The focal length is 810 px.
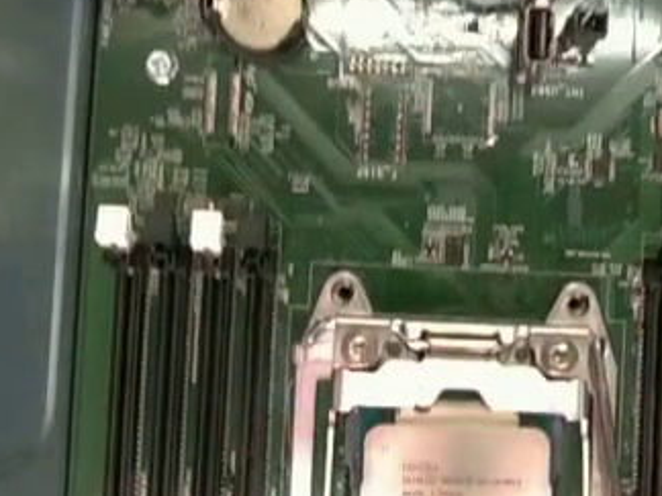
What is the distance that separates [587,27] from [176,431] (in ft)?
0.442

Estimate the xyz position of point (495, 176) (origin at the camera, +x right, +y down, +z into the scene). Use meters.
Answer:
(0.040, -0.017, 0.192)

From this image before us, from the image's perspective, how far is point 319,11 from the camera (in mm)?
198

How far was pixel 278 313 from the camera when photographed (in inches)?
7.63

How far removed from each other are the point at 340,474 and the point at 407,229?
6.0 centimetres

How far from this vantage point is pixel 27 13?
0.173 meters

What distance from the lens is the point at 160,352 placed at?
19.3 cm

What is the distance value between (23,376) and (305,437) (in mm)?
63

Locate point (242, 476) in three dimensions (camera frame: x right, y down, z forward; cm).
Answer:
(-2.0, 5.3, 19.1)

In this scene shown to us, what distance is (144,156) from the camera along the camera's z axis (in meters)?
0.199

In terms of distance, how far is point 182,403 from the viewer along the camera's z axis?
0.633 ft

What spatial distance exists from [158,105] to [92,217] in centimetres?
3.1

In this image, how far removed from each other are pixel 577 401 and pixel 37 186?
0.423ft

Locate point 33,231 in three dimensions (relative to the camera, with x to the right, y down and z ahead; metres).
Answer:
(-0.063, -0.003, 0.180)

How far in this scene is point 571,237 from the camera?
0.623 feet

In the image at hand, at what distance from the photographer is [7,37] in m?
0.165

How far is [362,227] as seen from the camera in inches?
7.63
